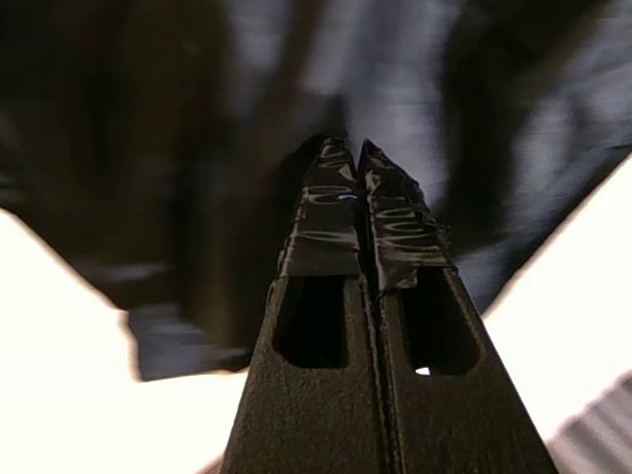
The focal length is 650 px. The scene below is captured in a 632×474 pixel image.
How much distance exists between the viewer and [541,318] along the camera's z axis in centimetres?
41.2

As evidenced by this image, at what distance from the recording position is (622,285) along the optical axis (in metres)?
0.43

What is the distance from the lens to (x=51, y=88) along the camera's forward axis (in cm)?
16.0

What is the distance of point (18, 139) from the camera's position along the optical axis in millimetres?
163

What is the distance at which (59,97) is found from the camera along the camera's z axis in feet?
0.52

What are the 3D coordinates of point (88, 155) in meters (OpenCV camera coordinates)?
(-0.059, -0.021, 0.163)

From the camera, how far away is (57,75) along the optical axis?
159 mm

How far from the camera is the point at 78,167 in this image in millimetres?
165

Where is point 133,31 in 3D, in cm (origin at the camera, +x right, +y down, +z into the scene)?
(-4.4, -4.9, 15.1)

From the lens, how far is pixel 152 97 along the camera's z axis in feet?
0.50

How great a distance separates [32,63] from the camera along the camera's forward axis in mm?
160
